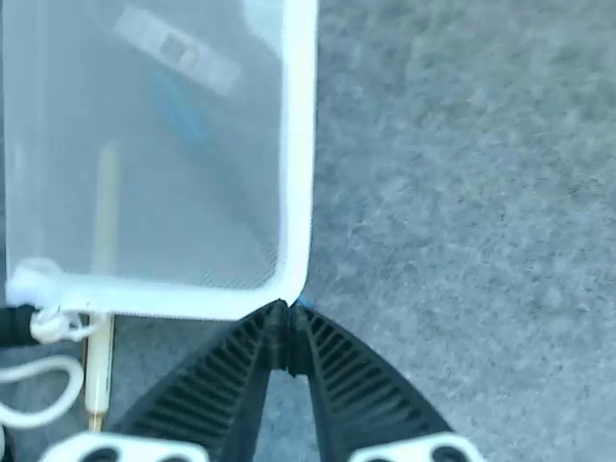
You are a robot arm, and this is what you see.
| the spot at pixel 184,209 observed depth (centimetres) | 20.7 |
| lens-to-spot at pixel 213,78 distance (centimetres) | 20.5 |
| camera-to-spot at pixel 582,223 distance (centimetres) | 19.6 |
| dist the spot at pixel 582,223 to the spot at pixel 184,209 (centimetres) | 18.3 |
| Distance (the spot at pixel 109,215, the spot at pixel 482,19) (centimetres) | 19.7 |
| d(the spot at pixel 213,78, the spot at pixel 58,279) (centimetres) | 12.1 |
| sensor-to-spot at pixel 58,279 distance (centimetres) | 20.7 |
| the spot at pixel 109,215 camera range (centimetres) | 20.9 |
